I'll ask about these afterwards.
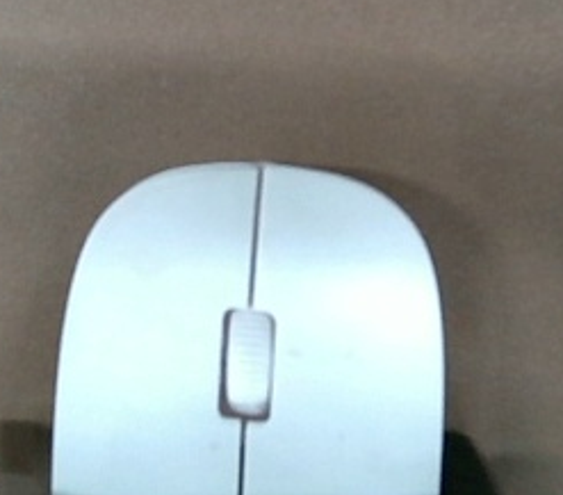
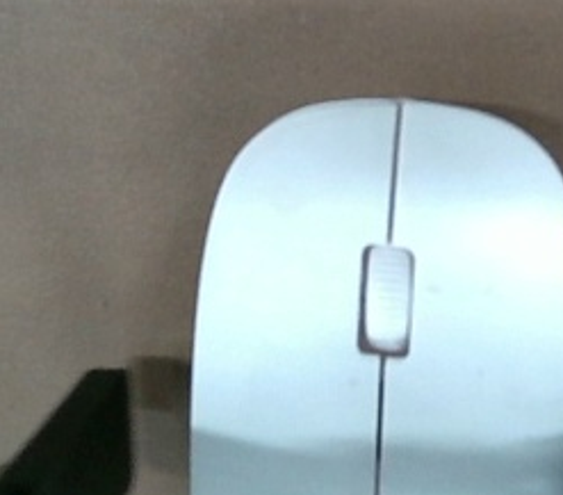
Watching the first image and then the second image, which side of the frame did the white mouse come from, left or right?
left
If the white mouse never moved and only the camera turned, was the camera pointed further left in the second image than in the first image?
yes
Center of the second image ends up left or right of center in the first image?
left
